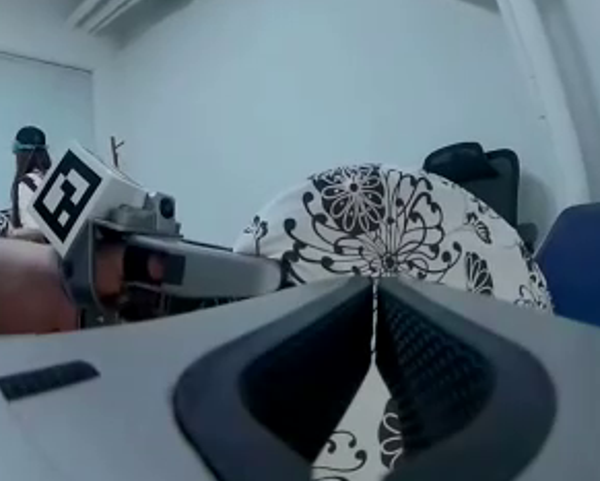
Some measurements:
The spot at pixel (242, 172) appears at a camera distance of 6.8 feet.
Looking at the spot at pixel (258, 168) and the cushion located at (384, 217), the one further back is the spot at pixel (258, 168).
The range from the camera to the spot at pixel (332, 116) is 5.4 feet.
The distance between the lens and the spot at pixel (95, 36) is 7.7 feet.
